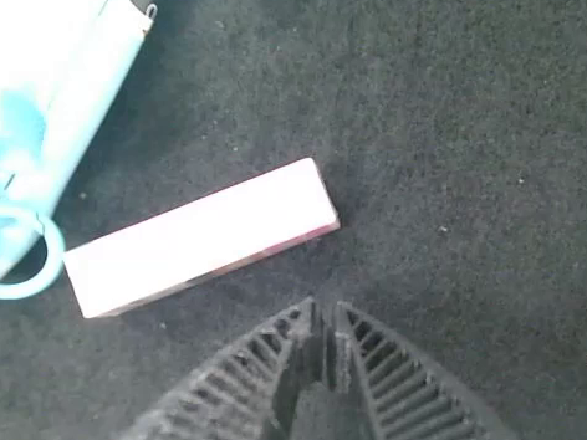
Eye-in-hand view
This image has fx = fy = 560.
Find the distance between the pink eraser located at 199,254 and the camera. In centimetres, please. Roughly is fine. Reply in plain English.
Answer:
The z-distance from the camera to the pink eraser located at 199,254 is 14 centimetres.
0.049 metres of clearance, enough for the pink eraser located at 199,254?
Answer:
yes
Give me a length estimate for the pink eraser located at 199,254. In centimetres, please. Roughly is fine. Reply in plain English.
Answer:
At its longest, the pink eraser located at 199,254 measures roughly 7 centimetres.
